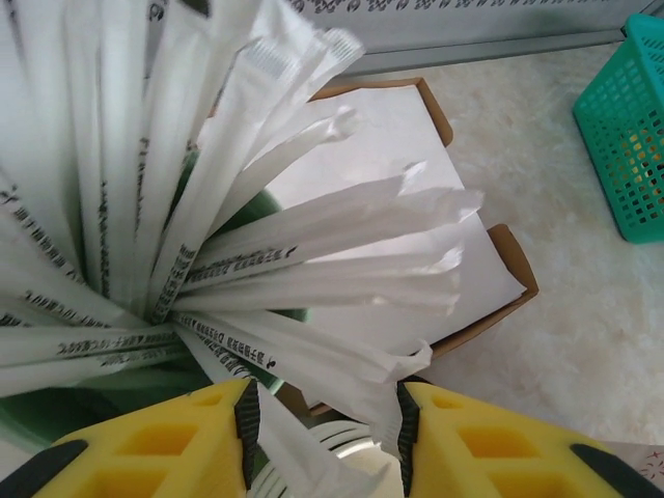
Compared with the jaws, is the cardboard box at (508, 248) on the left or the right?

Easy: right.

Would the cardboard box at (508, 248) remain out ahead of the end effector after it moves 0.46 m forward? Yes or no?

No.

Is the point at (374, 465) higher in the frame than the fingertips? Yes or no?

No.

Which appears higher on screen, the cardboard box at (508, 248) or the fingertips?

In the photo, the cardboard box at (508, 248) appears higher than the fingertips.

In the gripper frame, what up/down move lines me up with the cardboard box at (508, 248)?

Move 0.070 m down.

